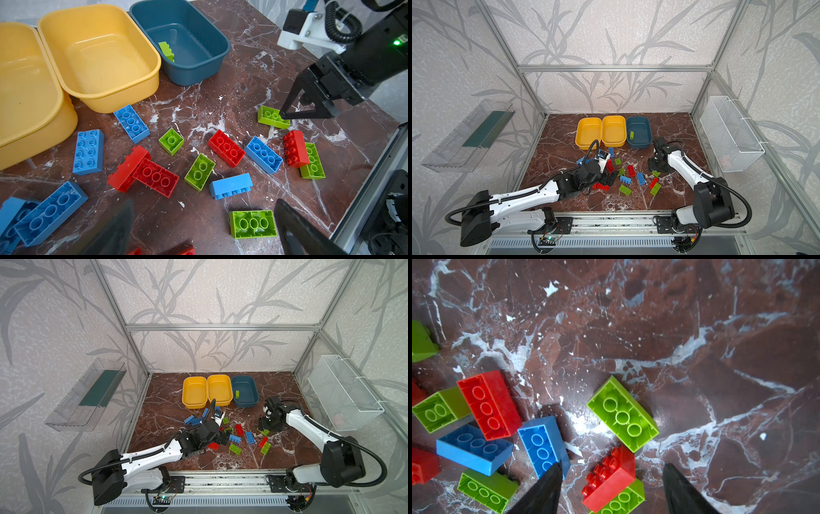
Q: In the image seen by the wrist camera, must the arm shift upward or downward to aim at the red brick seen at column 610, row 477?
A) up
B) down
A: B
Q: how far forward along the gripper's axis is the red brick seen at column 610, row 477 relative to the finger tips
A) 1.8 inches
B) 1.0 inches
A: B
